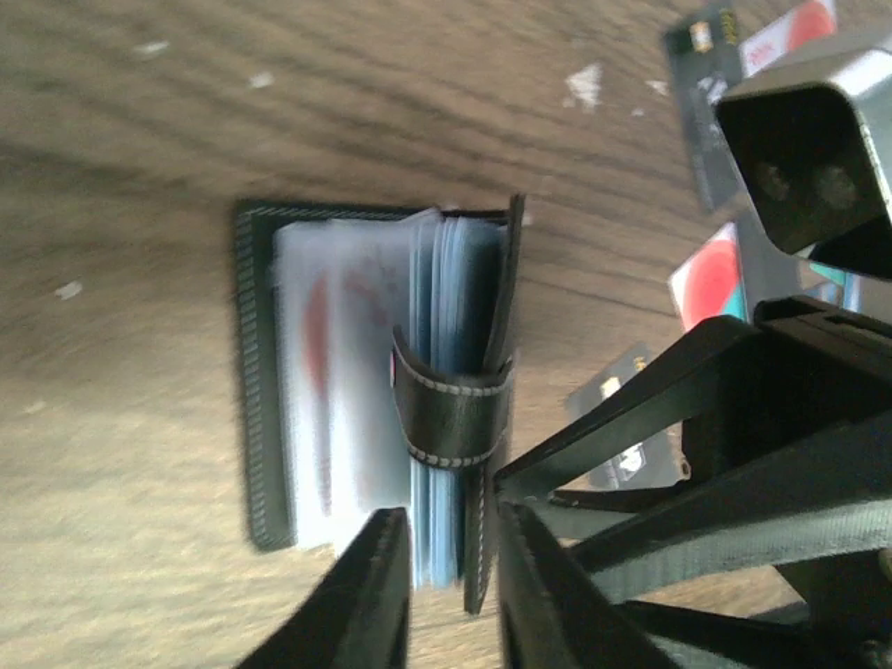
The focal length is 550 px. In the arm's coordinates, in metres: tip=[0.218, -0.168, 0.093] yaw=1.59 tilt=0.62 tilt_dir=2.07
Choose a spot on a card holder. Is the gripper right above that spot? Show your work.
Card holder: pixel (453, 414)
Where the gripper would land: (303, 414)
Error right in the picture: about 0.014 m
Error up in the picture: about 0.014 m
Picture right, in the arm's axes = (cos(yaw), sin(yaw)) = (cos(1.59), sin(1.59)) = (-0.019, 1.000)
Picture up, in the arm's axes = (-sin(yaw), cos(yaw)) = (-1.000, -0.019)
Move = error right * picture right + error up * picture up = 0.014 * (-0.019, 1.000) + 0.014 * (-1.000, -0.019) = (-0.014, 0.014) m
New position = tip + move = (0.218, -0.168) + (-0.014, 0.014) = (0.204, -0.154) m
Length of the move = sqrt((-0.014)^2 + 0.014^2) = 0.01980 m
Lined up (within 0.02 m)? 0.01980 < 0.02, so yes
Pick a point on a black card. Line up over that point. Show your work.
Black card: pixel (701, 42)
Where the gripper would land: (303, 414)
Error right in the picture: about 0.185 m
Error up in the picture: about 0.139 m
Picture right, in the arm's axes = (cos(yaw), sin(yaw)) = (cos(1.59), sin(1.59)) = (-0.019, 1.000)
Picture up, in the arm's axes = (-sin(yaw), cos(yaw)) = (-1.000, -0.019)
Move = error right * picture right + error up * picture up = 0.185 * (-0.019, 1.000) + 0.139 * (-1.000, -0.019) = (-0.143, 0.182) m
New position = tip + move = (0.218, -0.168) + (-0.143, 0.182) = (0.075, 0.014) m
Length of the move = sqrt((-0.143)^2 + 0.182^2) = 0.231 m
Already lined up (within 0.02 m)? 0.231 >= 0.02, so no
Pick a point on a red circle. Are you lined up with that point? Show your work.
Red circle: pixel (711, 285)
Where the gripper would land: (303, 414)
Error right in the picture: about 0.207 m
Error up in the picture: about 0.031 m
Picture right, in the arm's axes = (cos(yaw), sin(yaw)) = (cos(1.59), sin(1.59)) = (-0.019, 1.000)
Picture up, in the arm's axes = (-sin(yaw), cos(yaw)) = (-1.000, -0.019)
Move = error right * picture right + error up * picture up = 0.207 * (-0.019, 1.000) + 0.031 * (-1.000, -0.019) = (-0.035, 0.206) m
New position = tip + move = (0.218, -0.168) + (-0.035, 0.206) = (0.183, 0.038) m
Length of the move = sqrt((-0.035)^2 + 0.206^2) = 0.209 m
Lined up (within 0.02 m)? 0.209 >= 0.02, so no
